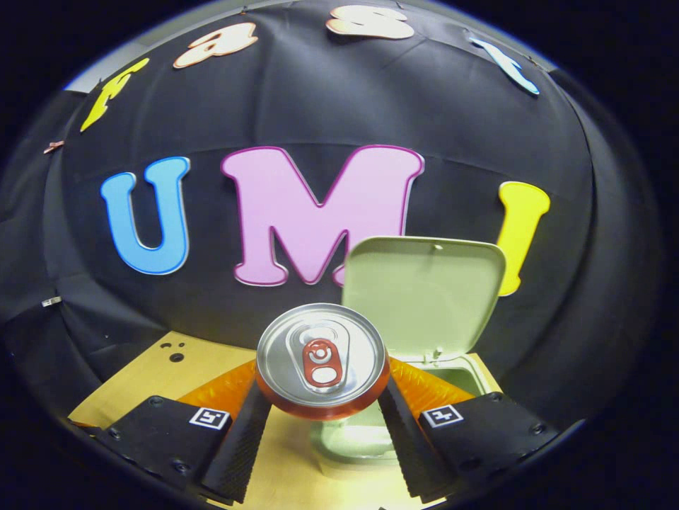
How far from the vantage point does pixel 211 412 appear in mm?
56

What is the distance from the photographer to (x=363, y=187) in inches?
13.90

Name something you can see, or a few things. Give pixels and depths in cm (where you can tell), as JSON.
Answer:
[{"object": "open bin", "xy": [357, 439]}, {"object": "pop can", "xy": [322, 359], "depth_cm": 8.1}]

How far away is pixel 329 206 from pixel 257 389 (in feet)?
1.072

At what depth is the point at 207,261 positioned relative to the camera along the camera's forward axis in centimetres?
42.7

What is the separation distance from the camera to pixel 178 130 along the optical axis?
0.301 meters

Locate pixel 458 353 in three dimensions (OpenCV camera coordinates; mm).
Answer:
(167, 151, 256)

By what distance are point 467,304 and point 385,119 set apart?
1.084 feet

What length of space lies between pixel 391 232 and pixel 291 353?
1.086ft

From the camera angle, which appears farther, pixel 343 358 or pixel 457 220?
pixel 457 220

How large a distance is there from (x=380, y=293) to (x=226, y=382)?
18.7 centimetres

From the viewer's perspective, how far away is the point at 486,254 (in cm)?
21.6

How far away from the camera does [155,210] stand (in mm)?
363

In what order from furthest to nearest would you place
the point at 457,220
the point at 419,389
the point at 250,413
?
1. the point at 457,220
2. the point at 419,389
3. the point at 250,413

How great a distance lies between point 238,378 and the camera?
0.318ft

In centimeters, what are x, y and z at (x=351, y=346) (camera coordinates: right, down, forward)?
(0.6, 4.2, 8.6)

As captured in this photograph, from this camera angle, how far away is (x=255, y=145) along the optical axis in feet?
1.077

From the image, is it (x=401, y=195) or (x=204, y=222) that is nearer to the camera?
(x=401, y=195)
